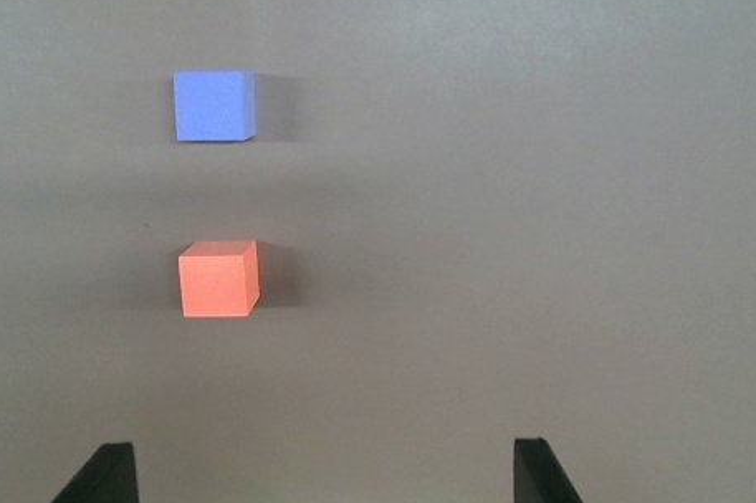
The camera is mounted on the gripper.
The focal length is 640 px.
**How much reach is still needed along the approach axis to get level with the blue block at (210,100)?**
It's 41.4cm.

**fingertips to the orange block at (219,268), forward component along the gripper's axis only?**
43.1cm along the approach axis.

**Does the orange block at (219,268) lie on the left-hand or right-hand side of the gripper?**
Left, that's it.

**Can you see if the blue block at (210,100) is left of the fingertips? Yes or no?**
yes

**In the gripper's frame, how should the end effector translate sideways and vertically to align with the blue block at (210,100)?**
Go 12.3cm to the left and 11.6cm up.

